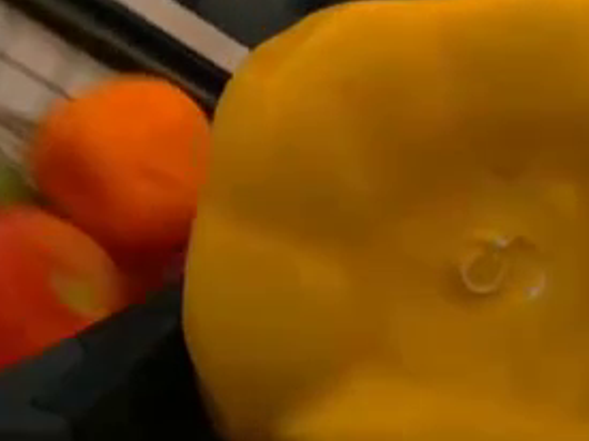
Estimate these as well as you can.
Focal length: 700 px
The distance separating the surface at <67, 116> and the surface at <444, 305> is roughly 22.5 cm.
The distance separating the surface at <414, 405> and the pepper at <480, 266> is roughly 1.7 cm.
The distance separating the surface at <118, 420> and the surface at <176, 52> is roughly 57.7 cm.
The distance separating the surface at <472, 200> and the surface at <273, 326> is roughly 2.6 cm.
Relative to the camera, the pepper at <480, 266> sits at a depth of 7.6 cm.
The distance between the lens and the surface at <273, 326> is 7.7 cm.
